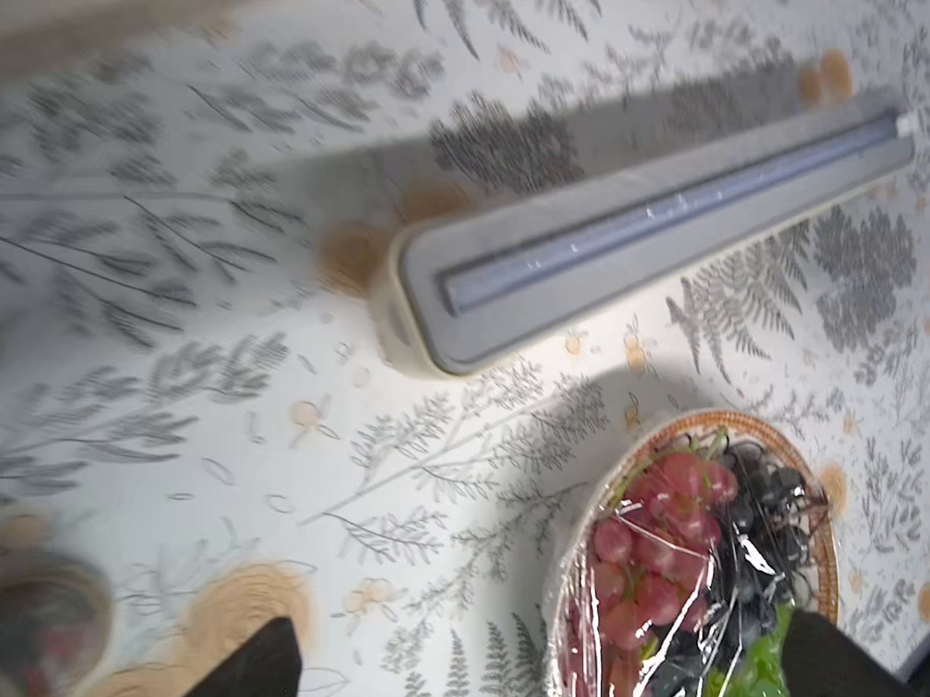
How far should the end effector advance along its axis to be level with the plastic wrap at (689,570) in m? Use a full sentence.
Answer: The approach-axis offset between the TCP and the plastic wrap at (689,570) is 0.111m.
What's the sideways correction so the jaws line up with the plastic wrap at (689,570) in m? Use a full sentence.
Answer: Lining my fingers up with the plastic wrap at (689,570) takes a sideways move of 0.073m to the right.
